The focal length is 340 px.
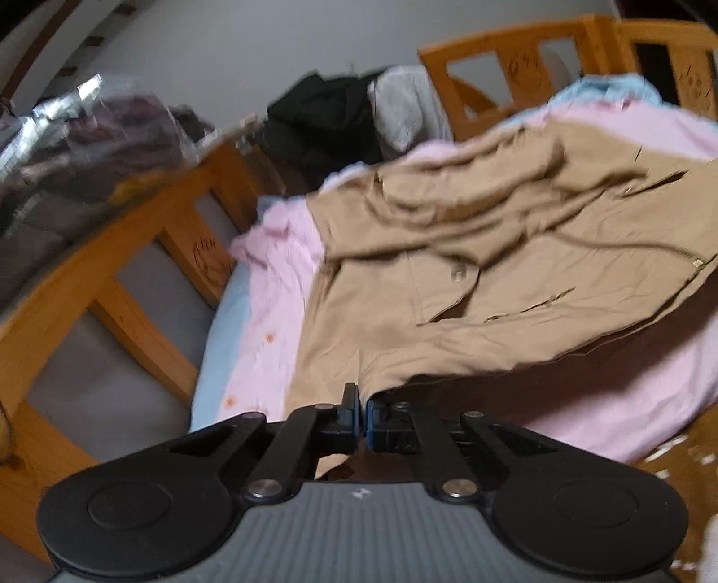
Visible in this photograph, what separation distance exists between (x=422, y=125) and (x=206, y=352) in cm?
104.0

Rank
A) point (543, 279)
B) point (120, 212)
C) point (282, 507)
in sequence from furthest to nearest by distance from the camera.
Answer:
point (120, 212), point (543, 279), point (282, 507)

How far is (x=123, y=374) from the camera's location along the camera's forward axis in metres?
0.306

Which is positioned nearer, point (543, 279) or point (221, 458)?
point (221, 458)

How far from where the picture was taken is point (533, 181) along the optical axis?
0.354 m

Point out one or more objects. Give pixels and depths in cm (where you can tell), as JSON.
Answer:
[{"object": "pink sheet", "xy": [278, 287], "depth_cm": 46.0}, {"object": "tan jacket", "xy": [471, 287]}, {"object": "wooden bed rail", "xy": [127, 233], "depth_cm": 35.6}]

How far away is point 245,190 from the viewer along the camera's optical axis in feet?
2.368

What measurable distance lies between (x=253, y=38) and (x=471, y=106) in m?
1.776

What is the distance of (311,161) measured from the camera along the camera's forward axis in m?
0.991

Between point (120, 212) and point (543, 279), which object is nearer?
point (543, 279)

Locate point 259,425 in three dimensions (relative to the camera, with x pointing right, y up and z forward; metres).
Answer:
(-0.030, -0.034, 0.088)

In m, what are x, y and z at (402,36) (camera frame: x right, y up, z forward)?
(0.275, 1.911, 1.719)

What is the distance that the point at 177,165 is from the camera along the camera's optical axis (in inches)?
17.59

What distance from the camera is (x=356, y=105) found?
887 millimetres

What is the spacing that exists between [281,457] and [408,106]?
3.923 ft

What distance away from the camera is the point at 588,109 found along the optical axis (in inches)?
21.14

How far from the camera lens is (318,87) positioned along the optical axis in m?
0.879

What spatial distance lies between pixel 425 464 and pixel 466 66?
2.601 metres
